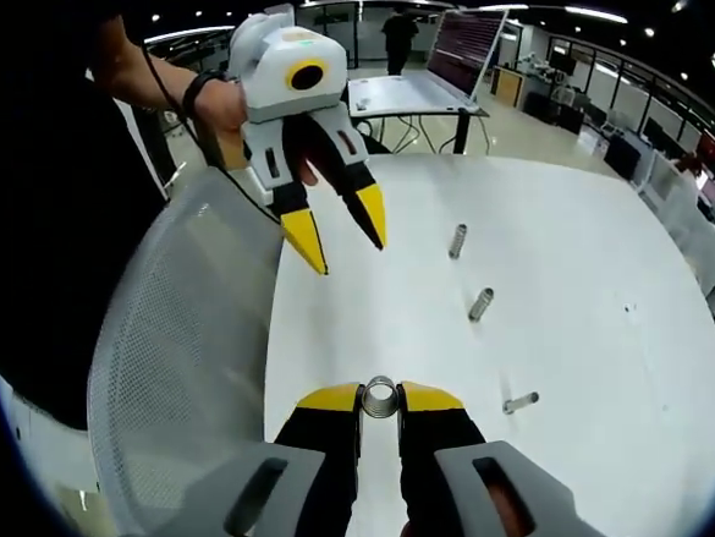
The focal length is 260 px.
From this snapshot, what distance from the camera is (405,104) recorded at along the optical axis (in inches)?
17.16

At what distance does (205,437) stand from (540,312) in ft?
1.485

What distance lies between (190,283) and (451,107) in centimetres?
52.9

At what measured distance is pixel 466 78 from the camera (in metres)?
0.396

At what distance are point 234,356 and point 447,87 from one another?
67.9 cm

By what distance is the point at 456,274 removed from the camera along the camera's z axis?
1.118 ft

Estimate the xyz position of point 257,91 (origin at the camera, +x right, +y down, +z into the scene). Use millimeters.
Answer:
(-68, -115, 131)

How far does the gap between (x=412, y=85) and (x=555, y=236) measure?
0.500 m

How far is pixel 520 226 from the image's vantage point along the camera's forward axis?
396 millimetres

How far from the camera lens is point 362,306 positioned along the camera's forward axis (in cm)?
32.0

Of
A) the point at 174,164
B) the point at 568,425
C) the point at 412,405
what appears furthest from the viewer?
the point at 174,164

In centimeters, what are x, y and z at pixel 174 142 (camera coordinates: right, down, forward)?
(-341.2, -229.9, 344.9)

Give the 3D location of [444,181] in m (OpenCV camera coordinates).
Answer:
(0.176, -0.179, 0.489)

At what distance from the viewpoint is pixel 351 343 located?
0.290 m

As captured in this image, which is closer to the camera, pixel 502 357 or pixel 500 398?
pixel 500 398

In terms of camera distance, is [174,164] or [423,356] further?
[174,164]

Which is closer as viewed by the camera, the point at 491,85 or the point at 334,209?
the point at 334,209

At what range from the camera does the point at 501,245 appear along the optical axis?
370mm

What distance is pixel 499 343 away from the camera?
27.2cm

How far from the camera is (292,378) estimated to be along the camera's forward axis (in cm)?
26.7

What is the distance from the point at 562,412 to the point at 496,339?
0.136 metres

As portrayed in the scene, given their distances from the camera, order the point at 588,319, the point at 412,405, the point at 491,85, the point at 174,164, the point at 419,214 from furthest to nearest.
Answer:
the point at 491,85
the point at 174,164
the point at 419,214
the point at 588,319
the point at 412,405

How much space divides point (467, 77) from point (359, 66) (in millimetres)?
5747
